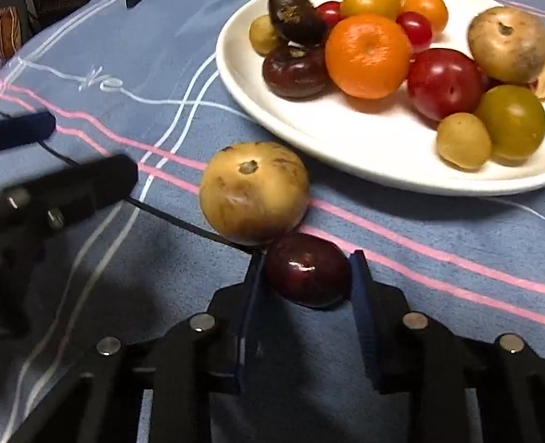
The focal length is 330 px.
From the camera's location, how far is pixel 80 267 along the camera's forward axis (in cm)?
14.8

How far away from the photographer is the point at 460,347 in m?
0.066

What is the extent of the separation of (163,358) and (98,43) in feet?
1.134

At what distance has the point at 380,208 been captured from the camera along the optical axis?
0.462 feet

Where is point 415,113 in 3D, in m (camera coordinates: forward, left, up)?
(0.161, -0.079, 0.059)

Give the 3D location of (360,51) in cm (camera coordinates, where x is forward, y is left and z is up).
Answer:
(13.4, -4.1, 8.0)

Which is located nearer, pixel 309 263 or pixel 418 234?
pixel 309 263

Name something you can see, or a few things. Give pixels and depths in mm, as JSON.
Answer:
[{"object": "small dark plum", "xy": [309, 278], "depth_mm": 109}, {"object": "tan round fruit", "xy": [254, 192], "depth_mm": 120}, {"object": "white plate", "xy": [367, 171], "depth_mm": 111}, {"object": "red plum", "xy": [444, 82], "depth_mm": 129}]

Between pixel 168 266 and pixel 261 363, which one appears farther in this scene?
pixel 168 266

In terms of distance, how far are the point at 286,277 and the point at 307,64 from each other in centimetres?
11.4

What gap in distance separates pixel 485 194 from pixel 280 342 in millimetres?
96

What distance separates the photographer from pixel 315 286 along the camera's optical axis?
110mm

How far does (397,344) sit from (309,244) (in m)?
0.049

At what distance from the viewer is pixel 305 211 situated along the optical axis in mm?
132

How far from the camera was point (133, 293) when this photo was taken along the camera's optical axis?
0.138 metres

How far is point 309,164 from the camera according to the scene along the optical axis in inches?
6.18

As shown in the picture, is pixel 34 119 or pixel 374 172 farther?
pixel 34 119

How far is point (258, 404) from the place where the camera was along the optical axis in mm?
108
